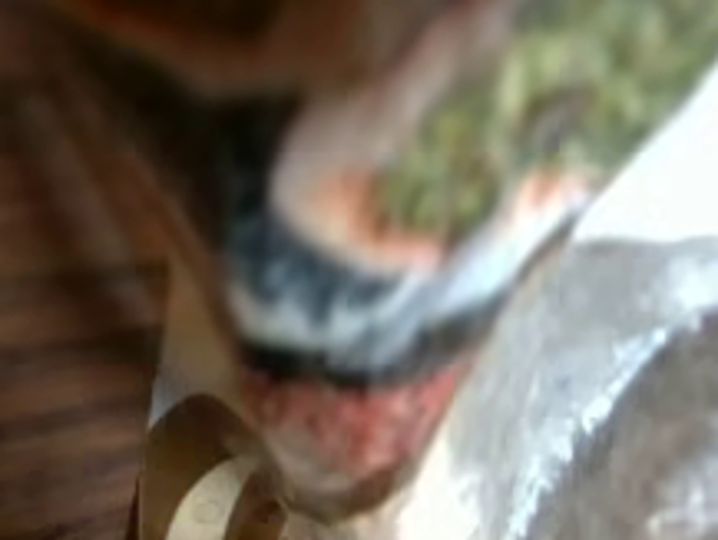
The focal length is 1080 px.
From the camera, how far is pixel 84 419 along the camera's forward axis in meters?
0.072

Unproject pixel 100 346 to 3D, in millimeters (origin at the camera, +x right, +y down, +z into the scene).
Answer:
(-17, 5, 69)

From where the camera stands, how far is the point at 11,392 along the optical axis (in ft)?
0.219

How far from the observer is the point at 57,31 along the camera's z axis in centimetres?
5.5

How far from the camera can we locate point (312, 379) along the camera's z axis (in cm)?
7.9

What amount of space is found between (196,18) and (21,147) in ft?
0.039

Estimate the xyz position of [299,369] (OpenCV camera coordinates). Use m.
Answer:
(-0.004, 0.007, 0.078)

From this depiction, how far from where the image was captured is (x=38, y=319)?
6.5cm

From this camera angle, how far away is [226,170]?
0.065m

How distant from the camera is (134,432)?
0.076 metres

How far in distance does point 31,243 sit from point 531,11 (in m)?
0.033

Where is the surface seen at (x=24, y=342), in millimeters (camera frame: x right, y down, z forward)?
(-21, 5, 65)

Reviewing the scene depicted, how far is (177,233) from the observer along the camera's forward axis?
0.222 feet

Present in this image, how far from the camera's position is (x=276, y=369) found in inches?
3.03
